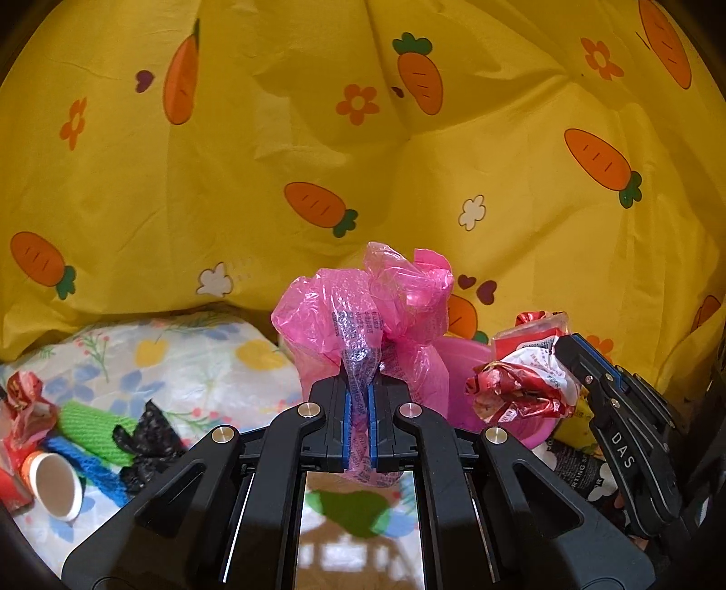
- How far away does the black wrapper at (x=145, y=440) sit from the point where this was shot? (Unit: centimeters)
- 16.1cm
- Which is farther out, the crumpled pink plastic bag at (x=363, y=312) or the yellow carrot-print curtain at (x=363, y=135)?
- the yellow carrot-print curtain
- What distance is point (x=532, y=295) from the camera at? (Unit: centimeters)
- 43.0cm
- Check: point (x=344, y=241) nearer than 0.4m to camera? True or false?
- false
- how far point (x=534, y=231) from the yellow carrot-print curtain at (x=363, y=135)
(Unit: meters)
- 0.365m
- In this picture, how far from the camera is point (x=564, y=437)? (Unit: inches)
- 13.0in
